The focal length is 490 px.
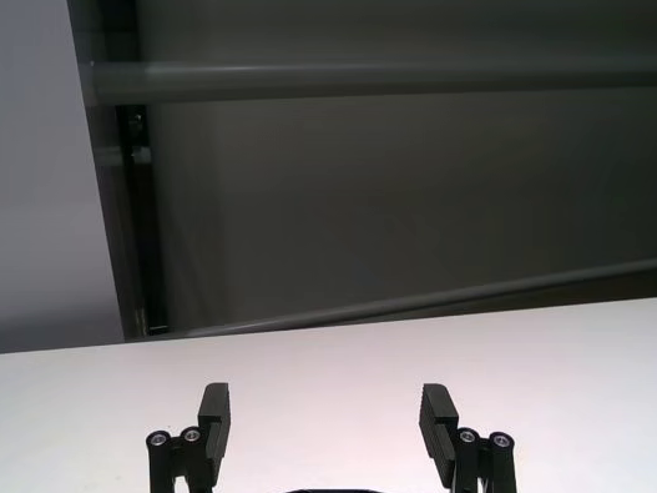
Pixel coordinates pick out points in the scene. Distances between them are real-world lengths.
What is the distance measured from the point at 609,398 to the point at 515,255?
2.503 feet

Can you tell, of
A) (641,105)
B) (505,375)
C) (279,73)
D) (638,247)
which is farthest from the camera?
(638,247)

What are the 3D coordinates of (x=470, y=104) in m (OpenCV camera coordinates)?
(0.264, -0.265, 0.936)

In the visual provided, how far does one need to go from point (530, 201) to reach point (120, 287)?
0.858 metres

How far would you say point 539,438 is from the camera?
1.031ft

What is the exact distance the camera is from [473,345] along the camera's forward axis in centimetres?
42.9

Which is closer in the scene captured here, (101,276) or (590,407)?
(590,407)

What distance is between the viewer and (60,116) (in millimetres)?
405

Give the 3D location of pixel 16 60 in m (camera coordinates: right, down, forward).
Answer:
(-0.253, -0.151, 0.385)

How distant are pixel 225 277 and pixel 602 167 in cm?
83.9

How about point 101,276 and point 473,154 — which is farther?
point 473,154

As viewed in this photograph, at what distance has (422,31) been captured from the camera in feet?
2.894

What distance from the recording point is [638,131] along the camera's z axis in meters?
1.092

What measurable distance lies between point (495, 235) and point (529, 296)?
0.144m

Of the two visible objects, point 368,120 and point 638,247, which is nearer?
point 368,120

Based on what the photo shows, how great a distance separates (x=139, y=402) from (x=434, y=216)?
2.453 feet

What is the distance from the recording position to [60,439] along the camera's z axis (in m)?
0.304

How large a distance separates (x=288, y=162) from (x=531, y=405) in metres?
0.602

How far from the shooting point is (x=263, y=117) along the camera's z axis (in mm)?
814

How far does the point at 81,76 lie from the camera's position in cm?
42.1

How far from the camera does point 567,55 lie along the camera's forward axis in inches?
39.15

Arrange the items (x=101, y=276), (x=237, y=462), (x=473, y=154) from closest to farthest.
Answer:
(x=237, y=462) → (x=101, y=276) → (x=473, y=154)

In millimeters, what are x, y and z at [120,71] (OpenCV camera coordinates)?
(-229, -192, 528)
